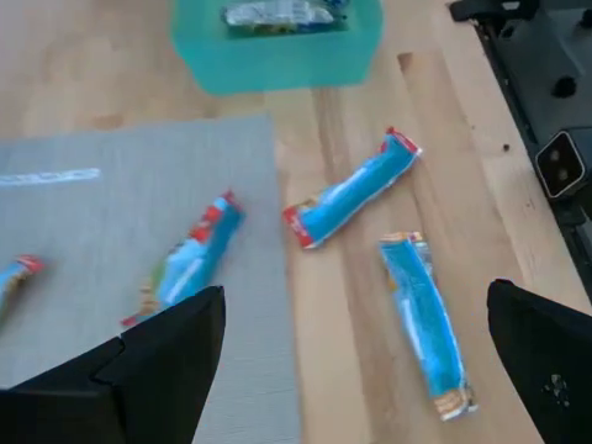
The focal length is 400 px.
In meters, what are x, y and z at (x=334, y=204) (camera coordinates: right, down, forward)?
(0.032, -0.014, 0.321)

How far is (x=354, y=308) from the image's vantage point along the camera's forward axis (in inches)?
12.22

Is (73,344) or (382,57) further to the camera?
(382,57)

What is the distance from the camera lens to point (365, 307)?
0.310 meters

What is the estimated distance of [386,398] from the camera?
28.2 centimetres

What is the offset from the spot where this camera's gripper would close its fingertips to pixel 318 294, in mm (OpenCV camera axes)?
(3, 37, 208)

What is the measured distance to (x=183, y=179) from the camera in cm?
36.7

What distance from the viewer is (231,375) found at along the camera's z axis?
11.61 inches

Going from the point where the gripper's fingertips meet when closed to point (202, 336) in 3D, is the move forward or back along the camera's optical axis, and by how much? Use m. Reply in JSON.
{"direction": "back", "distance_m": 0.018}

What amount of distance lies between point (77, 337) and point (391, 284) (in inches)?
9.74

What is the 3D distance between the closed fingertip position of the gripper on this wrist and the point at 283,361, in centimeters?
20.7

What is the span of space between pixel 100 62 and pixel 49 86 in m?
0.056

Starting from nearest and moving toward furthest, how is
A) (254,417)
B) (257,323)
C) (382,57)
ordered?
1. (254,417)
2. (257,323)
3. (382,57)

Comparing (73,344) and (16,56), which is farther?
(16,56)

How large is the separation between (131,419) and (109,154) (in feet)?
1.190

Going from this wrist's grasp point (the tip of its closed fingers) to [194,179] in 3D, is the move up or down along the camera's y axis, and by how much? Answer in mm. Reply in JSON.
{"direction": "up", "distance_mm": 59}

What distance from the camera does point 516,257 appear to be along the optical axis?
1.048ft

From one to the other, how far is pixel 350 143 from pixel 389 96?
69 mm

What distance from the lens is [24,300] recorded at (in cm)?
32.7

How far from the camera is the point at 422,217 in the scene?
33.8 cm

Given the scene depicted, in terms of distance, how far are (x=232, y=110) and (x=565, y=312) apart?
1.187ft

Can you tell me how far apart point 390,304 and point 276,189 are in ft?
0.456

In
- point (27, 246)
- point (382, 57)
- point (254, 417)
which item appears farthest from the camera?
point (382, 57)

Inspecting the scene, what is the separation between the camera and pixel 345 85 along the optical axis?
40.3 centimetres

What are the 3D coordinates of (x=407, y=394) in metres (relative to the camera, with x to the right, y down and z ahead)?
(0.081, 0.124, 0.283)

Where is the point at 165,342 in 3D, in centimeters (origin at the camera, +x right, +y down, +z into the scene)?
(-2.4, 2.2, 7.5)

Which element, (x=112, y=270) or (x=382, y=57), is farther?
(x=382, y=57)
